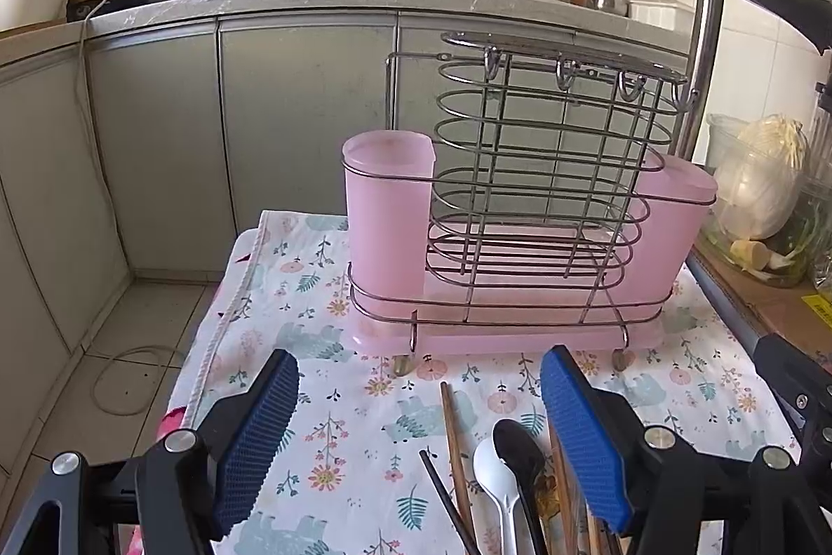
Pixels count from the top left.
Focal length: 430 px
The real-world length of the pink cup at column 388, row 212 comes to approximately 13.6 centimetres.
The pink cup at column 388, row 212 is approximately 5.3 centimetres in width.
The camera depth at the chopstick at column 447, row 393 is 30.4 centimetres.
In this image, the depth of the pink cup at column 388, row 212 is roughly 26.8 centimetres.
